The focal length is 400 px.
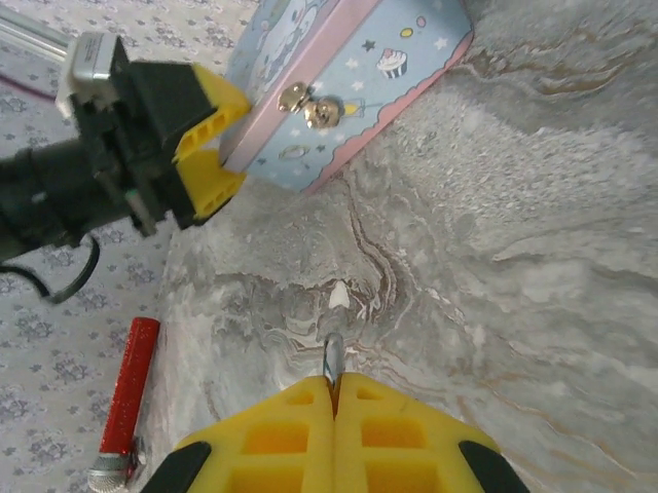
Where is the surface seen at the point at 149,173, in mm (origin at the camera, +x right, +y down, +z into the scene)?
(-101, -41, 224)

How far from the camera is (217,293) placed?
44.2 centimetres

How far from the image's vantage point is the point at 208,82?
0.763 ft

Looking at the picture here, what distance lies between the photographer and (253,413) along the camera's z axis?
0.242 feet

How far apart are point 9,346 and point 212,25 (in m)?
0.582

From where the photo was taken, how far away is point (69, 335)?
64.1 centimetres

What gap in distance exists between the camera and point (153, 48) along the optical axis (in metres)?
0.694

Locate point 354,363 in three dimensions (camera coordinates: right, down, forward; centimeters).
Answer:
(1.3, 6.6, 22.7)

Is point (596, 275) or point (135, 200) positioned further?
point (135, 200)

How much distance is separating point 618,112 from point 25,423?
30.75 inches

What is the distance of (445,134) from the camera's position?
0.698ft

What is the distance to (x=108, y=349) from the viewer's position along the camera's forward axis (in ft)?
2.196

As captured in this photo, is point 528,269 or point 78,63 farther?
point 78,63

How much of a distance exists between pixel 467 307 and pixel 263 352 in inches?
7.57

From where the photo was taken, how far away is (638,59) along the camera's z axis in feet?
0.466

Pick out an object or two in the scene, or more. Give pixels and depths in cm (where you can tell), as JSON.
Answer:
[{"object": "key", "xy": [330, 356]}, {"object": "tin", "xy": [350, 72], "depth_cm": 22.0}, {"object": "table", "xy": [514, 257], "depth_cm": 16.2}]

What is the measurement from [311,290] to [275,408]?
8.23 inches

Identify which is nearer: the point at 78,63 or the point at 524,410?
the point at 524,410
